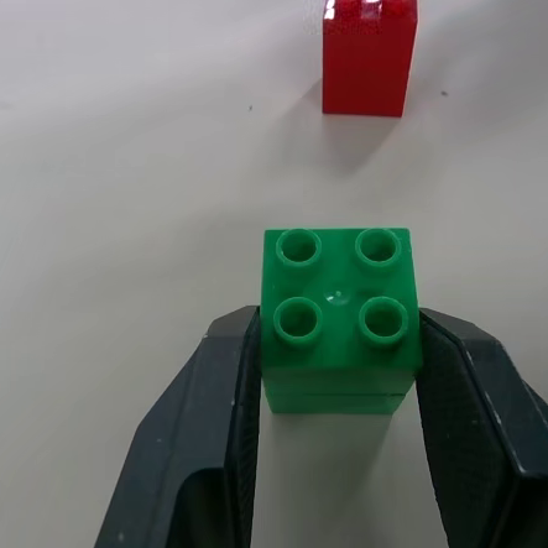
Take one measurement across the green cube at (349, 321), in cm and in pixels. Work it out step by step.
Physical span ~ 2.9 cm
Endpoints: (261, 321), (417, 321)
Span in the image = 417 - 261 = 156 px
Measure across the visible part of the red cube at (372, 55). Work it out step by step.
Physical span ~ 3.1 cm
Endpoints: (323, 55), (411, 55)
Span in the image = 411 - 323 = 88 px
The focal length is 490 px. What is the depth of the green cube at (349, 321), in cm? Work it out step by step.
Depth = focal length * physical span / span in the image = 490 * 2.9 / 156 = 9.1 cm
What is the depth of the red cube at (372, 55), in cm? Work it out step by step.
Depth = focal length * physical span / span in the image = 490 * 3.1 / 88 = 17.3 cm
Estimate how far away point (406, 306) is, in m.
0.092
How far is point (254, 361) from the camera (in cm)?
8.3
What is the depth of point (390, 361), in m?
0.089
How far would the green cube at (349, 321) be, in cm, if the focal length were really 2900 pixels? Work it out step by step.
Depth = focal length * physical span / span in the image = 2900 * 2.9 / 156 = 53.9 cm
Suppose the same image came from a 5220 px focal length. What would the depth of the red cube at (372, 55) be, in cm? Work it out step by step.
Depth = focal length * physical span / span in the image = 5220 * 3.1 / 88 = 183.9 cm
